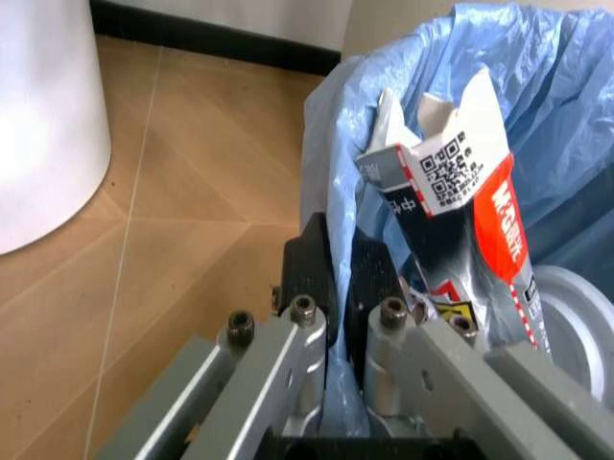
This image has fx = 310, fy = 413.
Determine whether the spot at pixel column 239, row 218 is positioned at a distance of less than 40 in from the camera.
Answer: Yes.
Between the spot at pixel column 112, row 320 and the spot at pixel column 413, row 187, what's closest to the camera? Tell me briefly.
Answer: The spot at pixel column 413, row 187.
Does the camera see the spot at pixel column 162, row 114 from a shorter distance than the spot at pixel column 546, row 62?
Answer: No.
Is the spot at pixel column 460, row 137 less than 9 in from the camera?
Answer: Yes.
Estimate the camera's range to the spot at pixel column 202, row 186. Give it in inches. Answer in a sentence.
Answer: I'd say 22.6 in.
